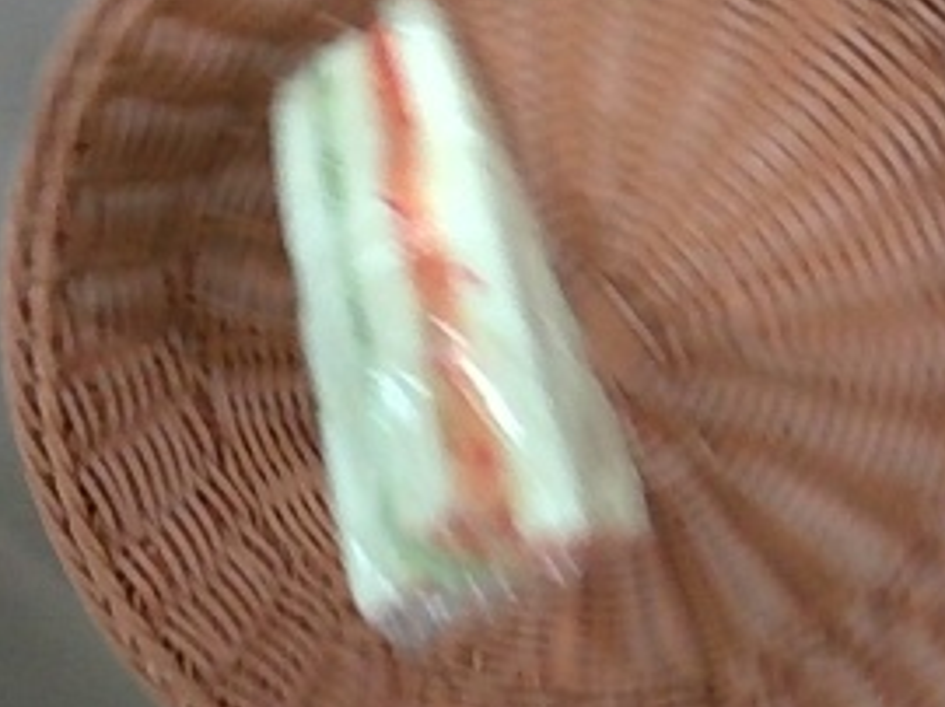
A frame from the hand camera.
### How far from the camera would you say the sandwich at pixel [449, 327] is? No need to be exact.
Roughly 11in from the viewpoint.

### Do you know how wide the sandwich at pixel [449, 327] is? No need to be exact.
It's about 2in across.

